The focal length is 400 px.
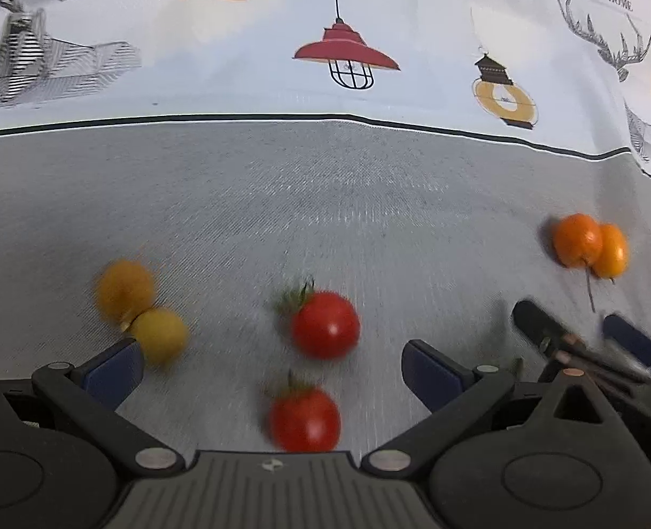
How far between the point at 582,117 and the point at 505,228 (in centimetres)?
19.1

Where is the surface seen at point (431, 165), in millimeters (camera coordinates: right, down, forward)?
(70, -63, 247)

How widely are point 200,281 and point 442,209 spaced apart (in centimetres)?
14.8

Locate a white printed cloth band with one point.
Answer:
(286,23)

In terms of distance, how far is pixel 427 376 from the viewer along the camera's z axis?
4.87 inches

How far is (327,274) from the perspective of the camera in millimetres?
204

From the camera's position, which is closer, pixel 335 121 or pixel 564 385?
pixel 564 385

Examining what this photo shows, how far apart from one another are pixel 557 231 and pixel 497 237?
5.6 cm

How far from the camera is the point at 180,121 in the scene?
8.55 inches

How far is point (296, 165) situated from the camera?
0.733 ft

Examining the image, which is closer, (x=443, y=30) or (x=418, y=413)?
(x=418, y=413)

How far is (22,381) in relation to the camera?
3.00 inches

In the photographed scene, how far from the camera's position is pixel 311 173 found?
22.4 centimetres

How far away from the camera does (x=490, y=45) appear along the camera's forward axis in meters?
0.309

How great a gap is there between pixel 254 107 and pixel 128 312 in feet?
0.482

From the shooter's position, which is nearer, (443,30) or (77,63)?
(77,63)

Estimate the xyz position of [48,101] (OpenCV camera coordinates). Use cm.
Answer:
(-18.0, -10.8, 20.0)

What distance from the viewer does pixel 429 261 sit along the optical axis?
22.1cm
